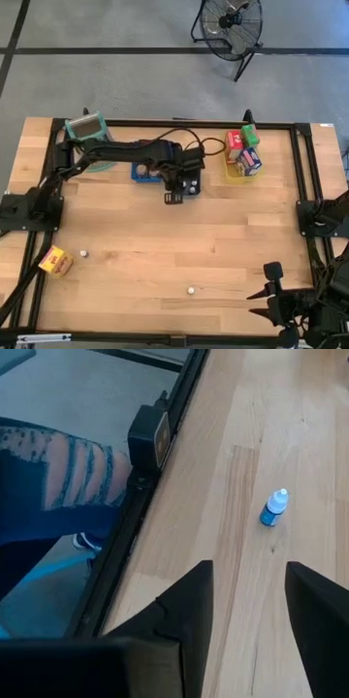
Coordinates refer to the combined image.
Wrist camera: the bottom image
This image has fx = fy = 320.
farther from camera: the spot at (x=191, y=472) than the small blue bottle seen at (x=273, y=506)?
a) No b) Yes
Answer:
b
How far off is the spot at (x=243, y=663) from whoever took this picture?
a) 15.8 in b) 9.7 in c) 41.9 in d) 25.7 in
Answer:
b
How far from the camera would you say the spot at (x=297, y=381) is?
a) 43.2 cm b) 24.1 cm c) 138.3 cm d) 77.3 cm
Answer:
a
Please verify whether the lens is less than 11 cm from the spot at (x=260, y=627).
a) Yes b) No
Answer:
b
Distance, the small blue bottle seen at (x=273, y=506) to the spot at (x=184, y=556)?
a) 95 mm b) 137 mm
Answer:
a
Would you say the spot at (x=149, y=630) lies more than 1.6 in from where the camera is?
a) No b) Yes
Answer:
b
